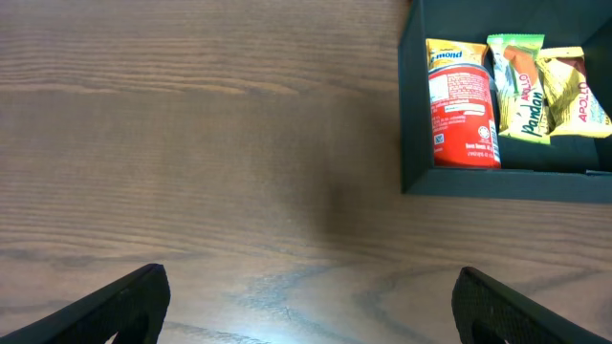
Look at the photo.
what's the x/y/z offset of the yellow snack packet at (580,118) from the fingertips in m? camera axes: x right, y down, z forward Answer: (0.255, -0.084, 0.191)
